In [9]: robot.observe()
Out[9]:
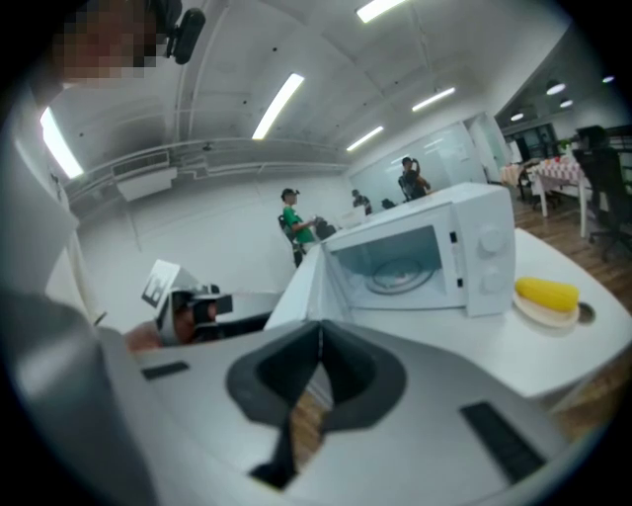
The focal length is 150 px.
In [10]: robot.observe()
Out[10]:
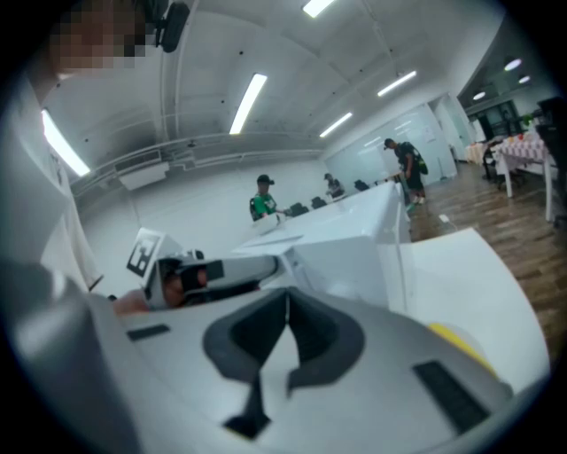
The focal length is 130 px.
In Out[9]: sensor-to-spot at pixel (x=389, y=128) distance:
3.94 m
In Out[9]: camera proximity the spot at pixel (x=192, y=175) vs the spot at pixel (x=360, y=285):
The spot at pixel (x=360, y=285)
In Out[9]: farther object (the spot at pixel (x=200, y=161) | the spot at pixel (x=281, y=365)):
The spot at pixel (x=200, y=161)
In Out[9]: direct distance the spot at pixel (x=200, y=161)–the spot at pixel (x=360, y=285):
3.19 m
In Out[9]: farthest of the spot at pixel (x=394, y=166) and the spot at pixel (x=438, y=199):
The spot at pixel (x=394, y=166)
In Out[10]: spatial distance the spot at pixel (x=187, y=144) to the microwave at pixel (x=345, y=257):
3.61 m
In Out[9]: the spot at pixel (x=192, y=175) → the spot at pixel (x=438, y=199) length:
3.76 m
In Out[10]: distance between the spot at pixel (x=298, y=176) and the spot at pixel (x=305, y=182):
0.35 m
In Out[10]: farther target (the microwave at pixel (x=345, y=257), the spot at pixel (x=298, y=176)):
The spot at pixel (x=298, y=176)
